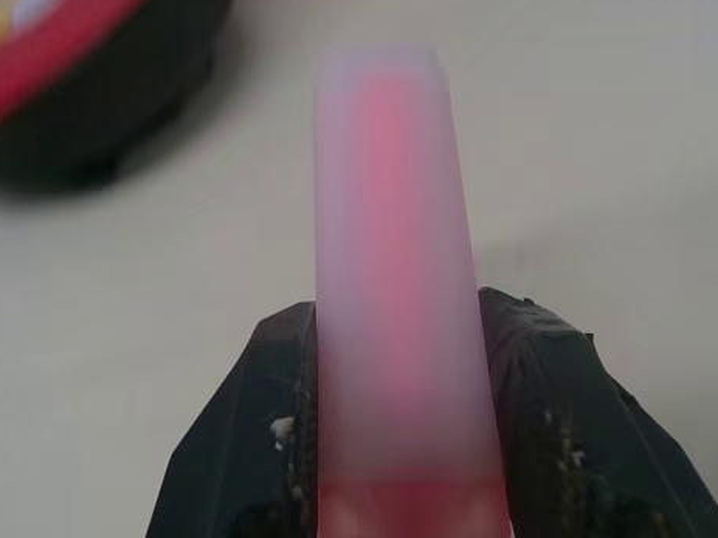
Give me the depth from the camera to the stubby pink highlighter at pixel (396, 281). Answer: around 88 mm
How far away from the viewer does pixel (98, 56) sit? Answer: around 266 mm
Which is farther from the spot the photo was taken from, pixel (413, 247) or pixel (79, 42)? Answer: pixel (79, 42)
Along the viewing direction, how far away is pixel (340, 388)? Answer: around 82 mm
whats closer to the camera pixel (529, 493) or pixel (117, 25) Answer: pixel (529, 493)
